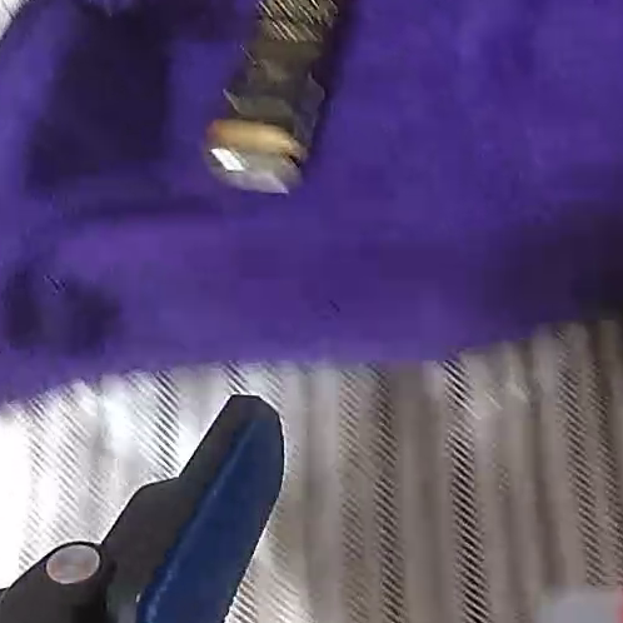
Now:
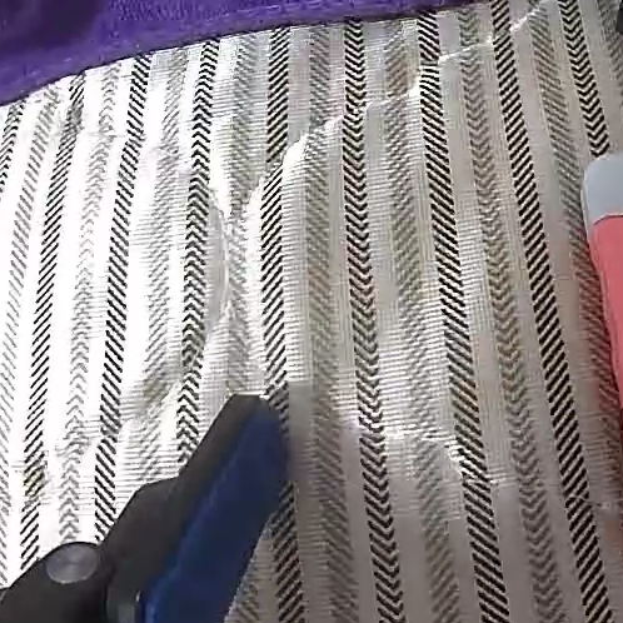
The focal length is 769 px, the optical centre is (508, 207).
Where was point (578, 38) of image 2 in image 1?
[604, 387]
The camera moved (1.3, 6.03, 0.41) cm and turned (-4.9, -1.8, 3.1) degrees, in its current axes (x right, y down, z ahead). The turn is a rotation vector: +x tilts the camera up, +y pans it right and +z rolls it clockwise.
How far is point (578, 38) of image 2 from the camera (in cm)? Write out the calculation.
Same point in image 1: (604, 387)
Lens distortion: small
Corrected for the turn = (604, 387) rotated by (4.9, 1.8, -3.1) degrees = (635, 314)
Parallax in y = 314 - 38 = 276 px
Pixels from centre = 314 - 207 = 107 px
Depth = (focal length · move down - pixels from centre · move ahead) / parallax = (769 · 6.03 - 107 · 0.41) / 276 = (4637.07 - 43.87) / 276 = 4593.2 / 276 = 16.6 cm
